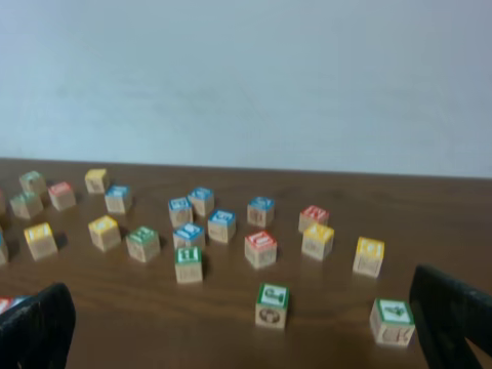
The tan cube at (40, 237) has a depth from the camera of 43 centimetres.
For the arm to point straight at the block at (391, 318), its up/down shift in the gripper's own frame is 18 centimetres down.
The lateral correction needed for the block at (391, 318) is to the right.
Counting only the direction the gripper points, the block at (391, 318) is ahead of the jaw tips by 16 centimetres.
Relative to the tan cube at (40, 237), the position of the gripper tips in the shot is lower.
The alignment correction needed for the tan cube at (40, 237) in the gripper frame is 25 centimetres to the left and 17 centimetres down.
